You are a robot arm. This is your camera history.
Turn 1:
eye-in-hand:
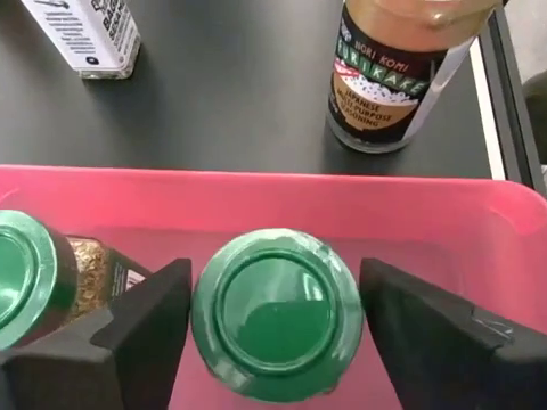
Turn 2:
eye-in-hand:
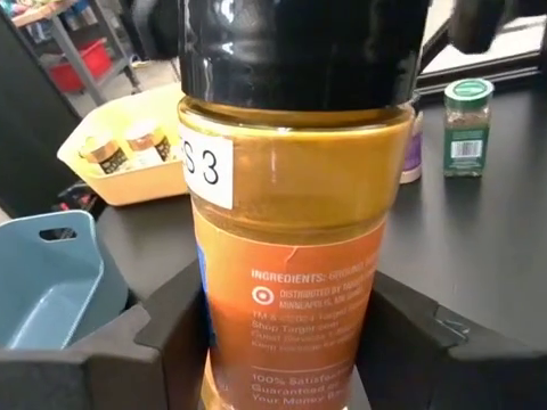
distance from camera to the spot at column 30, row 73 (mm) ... 1568
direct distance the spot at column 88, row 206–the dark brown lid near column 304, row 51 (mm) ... 659
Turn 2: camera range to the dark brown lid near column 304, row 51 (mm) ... 54
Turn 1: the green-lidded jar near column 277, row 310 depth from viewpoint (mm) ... 87
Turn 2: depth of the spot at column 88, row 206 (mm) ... 623
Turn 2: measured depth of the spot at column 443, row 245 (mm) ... 403
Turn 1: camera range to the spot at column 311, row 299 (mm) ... 88
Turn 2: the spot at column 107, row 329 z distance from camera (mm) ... 62
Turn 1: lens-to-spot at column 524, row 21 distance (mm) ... 1278
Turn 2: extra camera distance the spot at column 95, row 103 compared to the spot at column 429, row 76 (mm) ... 2392
